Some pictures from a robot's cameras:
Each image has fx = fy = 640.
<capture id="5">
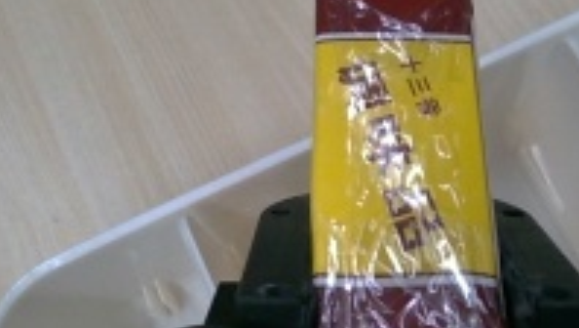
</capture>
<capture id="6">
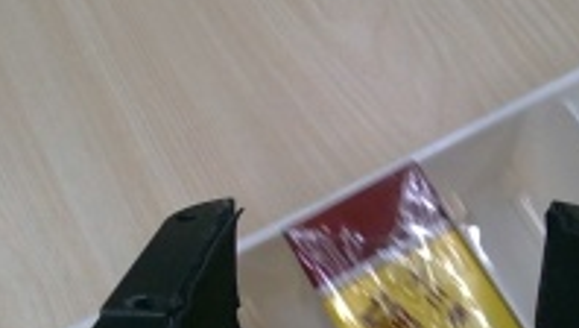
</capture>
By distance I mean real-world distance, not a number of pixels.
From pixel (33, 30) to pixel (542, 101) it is 206mm.
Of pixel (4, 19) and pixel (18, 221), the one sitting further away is pixel (4, 19).
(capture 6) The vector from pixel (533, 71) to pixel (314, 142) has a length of 90mm.
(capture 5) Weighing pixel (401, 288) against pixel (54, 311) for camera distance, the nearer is pixel (401, 288).
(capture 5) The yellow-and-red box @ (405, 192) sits 80mm from the camera.
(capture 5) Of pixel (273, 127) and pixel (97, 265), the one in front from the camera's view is pixel (97, 265).
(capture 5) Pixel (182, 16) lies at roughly 250mm from the camera.
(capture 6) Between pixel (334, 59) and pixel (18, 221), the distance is 134mm.
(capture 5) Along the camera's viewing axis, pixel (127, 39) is 249mm out.
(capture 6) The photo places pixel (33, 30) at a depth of 275mm.
